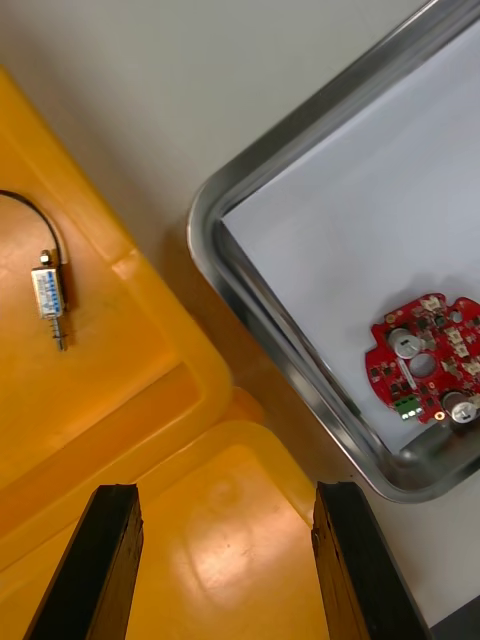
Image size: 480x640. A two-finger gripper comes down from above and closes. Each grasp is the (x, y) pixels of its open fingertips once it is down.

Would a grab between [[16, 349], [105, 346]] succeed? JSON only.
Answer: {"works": false, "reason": "blocked"}

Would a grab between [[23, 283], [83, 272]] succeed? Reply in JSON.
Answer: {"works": true}

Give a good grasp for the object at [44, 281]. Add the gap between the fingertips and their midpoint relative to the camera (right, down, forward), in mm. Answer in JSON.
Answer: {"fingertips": [[30, 311], [88, 304]], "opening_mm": 36, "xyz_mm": [-107, -1, 245]}

